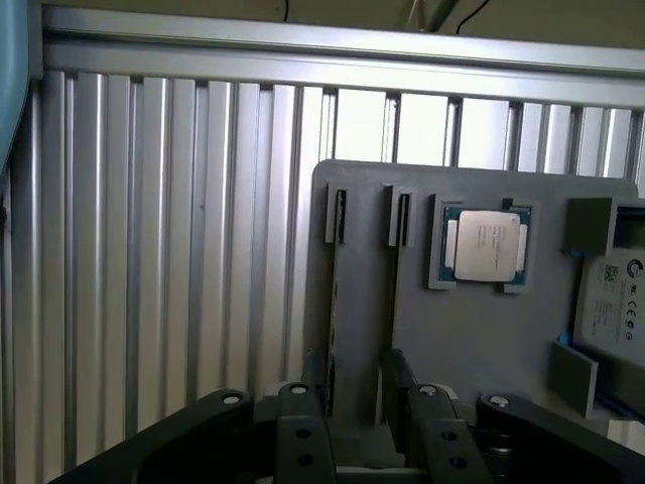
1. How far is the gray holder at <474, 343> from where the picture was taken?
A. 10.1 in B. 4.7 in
A
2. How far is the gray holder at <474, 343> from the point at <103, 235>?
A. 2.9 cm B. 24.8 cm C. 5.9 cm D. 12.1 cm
B
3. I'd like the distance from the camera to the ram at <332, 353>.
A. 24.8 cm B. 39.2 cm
A
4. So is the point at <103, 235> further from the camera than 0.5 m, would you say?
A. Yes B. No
B
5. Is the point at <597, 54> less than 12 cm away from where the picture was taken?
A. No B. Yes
A
